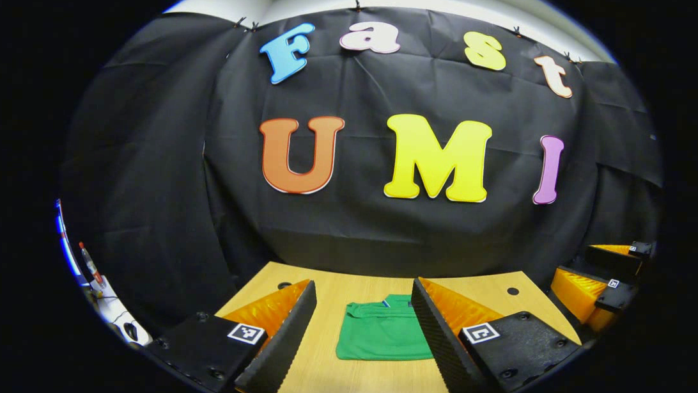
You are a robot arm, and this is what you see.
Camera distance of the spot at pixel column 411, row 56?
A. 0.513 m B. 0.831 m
A
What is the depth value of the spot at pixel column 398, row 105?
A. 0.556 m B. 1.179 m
A
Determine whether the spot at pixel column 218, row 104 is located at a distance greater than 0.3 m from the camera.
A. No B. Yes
B
